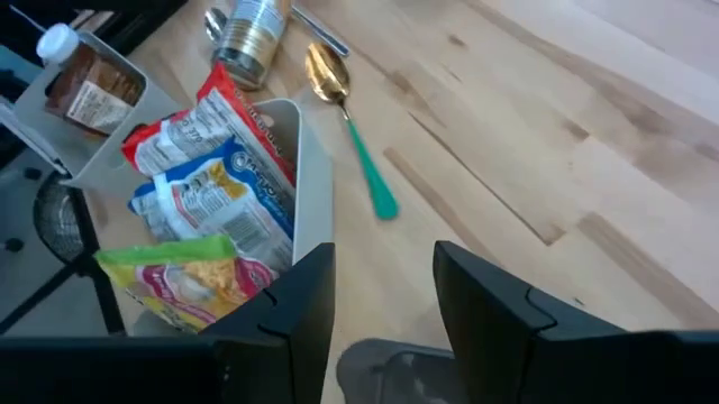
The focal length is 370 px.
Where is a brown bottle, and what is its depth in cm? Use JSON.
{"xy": [96, 91], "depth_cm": 36.0}
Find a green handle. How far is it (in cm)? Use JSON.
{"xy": [380, 194], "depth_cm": 32.9}
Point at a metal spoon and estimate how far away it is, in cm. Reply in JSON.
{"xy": [328, 73], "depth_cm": 36.7}
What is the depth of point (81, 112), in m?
0.353
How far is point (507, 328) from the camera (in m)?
0.070
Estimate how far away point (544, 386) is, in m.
0.060
